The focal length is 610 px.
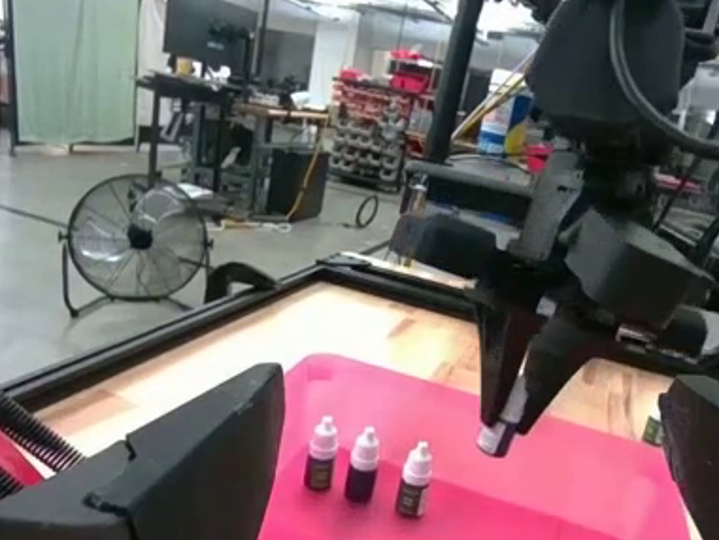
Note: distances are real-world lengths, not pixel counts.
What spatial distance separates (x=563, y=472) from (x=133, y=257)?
253.3cm

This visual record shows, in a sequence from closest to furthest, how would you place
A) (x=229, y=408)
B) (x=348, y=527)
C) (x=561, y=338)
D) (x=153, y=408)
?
(x=229, y=408)
(x=561, y=338)
(x=348, y=527)
(x=153, y=408)

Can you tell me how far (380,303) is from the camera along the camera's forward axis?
890 millimetres

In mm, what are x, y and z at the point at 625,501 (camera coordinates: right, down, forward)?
(187, 163, 407)

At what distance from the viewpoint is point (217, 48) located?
378.8 centimetres

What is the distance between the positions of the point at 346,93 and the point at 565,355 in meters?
4.630

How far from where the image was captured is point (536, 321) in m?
0.313

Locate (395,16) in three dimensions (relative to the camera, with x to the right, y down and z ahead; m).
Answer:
(0.289, -1.956, 4.760)

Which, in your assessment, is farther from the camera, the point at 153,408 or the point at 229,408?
the point at 153,408

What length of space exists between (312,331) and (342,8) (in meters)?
4.594

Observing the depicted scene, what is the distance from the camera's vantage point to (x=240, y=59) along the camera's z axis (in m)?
3.847

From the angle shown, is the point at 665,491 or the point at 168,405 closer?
the point at 665,491

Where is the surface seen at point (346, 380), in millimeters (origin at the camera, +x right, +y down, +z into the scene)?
(-9, 85, 471)

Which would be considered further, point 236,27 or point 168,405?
point 236,27

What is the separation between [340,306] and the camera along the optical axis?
2.776 feet

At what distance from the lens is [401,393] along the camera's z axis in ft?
1.513

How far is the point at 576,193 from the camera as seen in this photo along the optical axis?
0.292 meters

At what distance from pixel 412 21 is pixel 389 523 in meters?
4.825

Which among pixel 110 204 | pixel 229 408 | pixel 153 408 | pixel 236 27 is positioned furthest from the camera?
pixel 236 27

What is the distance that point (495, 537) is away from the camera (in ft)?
1.322

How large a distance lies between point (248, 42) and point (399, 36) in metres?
1.439

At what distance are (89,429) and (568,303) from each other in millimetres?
376

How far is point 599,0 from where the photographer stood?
25.1cm
